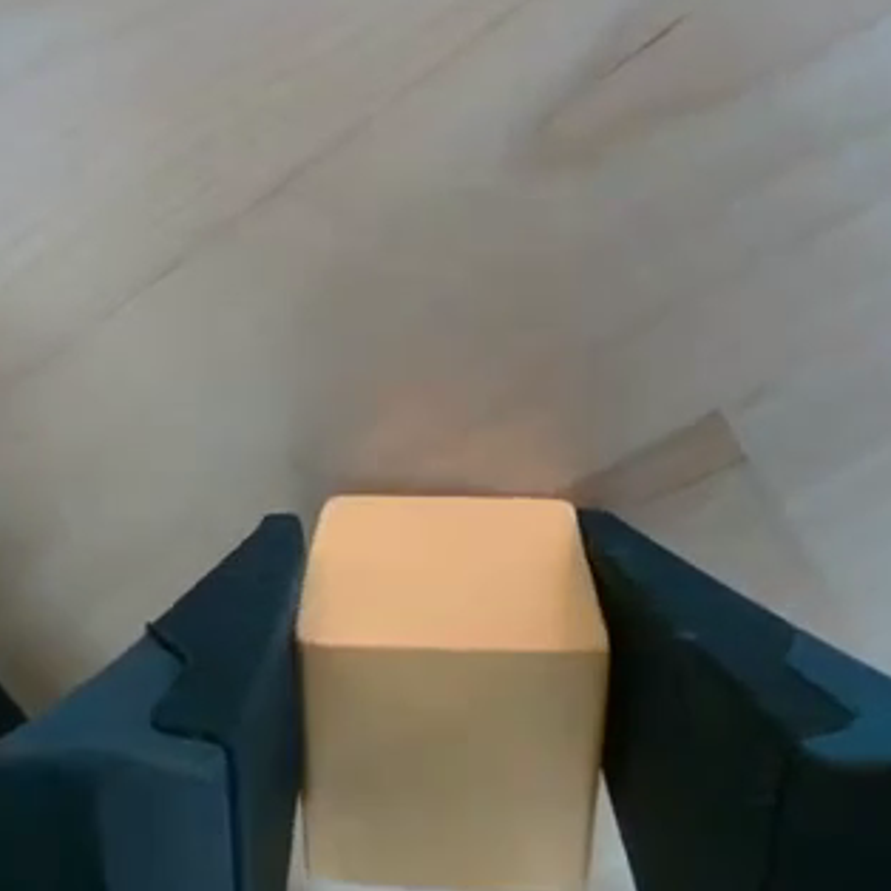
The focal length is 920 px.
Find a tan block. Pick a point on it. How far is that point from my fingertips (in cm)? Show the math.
Where the fingertips would meet: pixel (425, 564), depth ≈ 11.0 cm
Tan block: pixel (455, 645), depth ≈ 8.5 cm
Forward = object depth - fingertip depth = 8.5 - 11.0 = -2.5 cm
Right of the fingertips ≈ 0.0 cm
Down from the fingertips ≈ 0.3 cm
Distance = √(forward² + right² + down²) = √((-2.5)² + 0.0² + 0.3²) = 2.5 cm
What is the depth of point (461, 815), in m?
0.09
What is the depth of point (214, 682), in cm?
6.7
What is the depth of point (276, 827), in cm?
8.0
